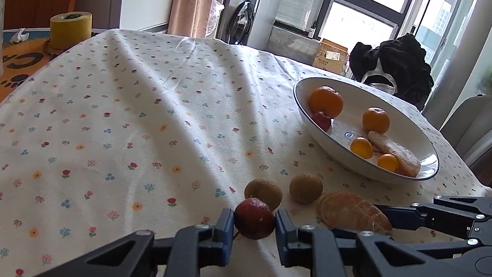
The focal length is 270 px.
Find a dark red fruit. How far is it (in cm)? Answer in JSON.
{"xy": [253, 216], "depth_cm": 14.1}
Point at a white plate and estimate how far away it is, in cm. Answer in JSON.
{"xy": [404, 131], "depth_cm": 35.1}
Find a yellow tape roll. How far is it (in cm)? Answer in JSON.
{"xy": [69, 28], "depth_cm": 33.2}
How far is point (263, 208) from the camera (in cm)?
14.6
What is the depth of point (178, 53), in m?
0.413
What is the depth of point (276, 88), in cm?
39.3
